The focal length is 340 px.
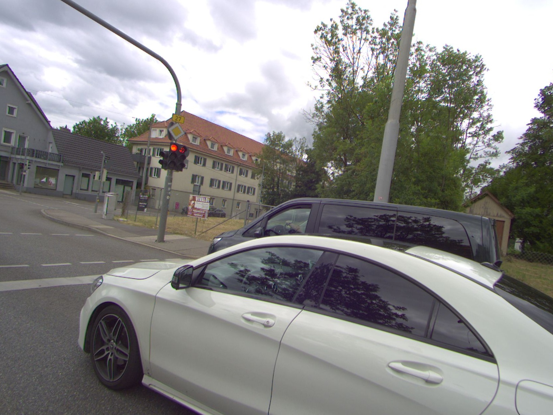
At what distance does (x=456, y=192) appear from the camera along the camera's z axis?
12.6m

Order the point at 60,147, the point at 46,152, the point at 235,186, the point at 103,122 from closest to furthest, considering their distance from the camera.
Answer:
the point at 46,152 → the point at 60,147 → the point at 103,122 → the point at 235,186

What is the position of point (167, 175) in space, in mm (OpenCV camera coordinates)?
(-15475, -4335, 49902)

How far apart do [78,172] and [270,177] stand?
843 inches

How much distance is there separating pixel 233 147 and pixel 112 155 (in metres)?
20.8

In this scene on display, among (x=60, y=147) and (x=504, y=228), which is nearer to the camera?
(x=504, y=228)

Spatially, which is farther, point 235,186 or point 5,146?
point 235,186

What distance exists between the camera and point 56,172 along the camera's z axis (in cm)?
3891

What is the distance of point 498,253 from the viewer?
3.78 meters

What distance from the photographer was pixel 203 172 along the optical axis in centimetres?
5452

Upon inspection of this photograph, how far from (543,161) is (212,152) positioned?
1756 inches

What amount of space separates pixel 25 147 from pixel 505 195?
1807 inches

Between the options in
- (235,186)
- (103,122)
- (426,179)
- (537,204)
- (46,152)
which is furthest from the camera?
(235,186)

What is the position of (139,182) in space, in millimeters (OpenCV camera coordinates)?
(-19795, -3490, 50930)

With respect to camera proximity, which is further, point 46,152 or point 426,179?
point 46,152

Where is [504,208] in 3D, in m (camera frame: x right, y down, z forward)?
(14.05, 0.04, 20.17)

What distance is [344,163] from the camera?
86.8 ft

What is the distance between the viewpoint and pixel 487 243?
12.2ft

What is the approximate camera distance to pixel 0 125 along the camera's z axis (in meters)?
37.1

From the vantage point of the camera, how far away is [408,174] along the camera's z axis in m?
11.8

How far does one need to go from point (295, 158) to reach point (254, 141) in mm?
27398

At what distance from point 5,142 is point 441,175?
43364 millimetres

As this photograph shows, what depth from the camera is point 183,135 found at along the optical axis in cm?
1172
